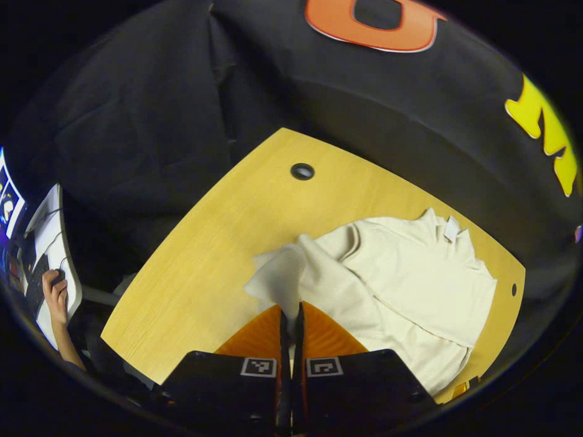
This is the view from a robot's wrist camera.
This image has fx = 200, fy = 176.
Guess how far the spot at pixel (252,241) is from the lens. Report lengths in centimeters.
33.6
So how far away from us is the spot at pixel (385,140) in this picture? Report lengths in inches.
14.1
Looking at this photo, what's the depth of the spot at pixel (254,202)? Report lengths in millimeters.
380
